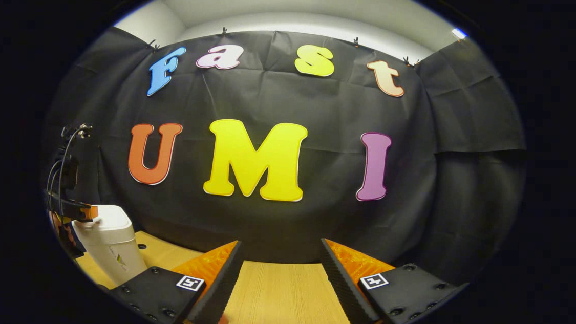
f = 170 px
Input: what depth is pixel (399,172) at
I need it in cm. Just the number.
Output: 60.7
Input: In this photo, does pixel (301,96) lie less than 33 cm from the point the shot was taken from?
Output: No
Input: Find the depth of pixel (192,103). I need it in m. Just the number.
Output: 0.561
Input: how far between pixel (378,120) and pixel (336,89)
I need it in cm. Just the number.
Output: 24.2
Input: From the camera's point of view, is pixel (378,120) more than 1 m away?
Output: No
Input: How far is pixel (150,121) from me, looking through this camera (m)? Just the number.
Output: 0.519
